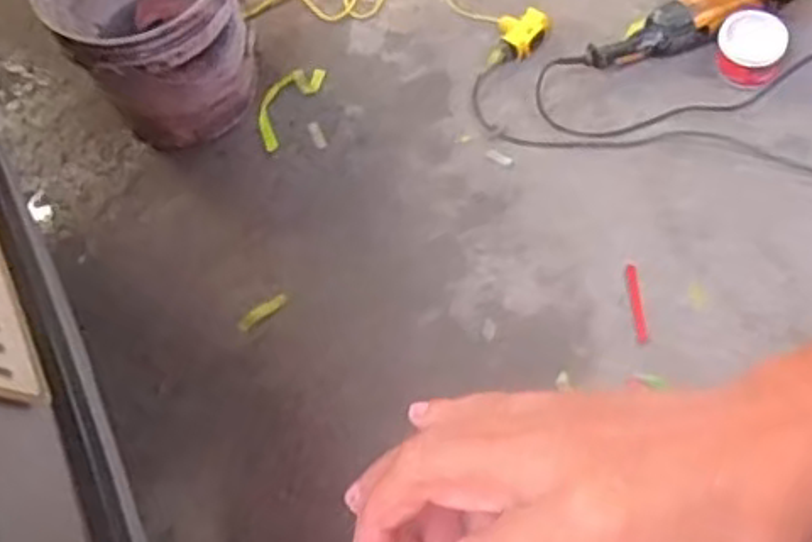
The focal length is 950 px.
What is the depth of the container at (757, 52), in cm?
158.4
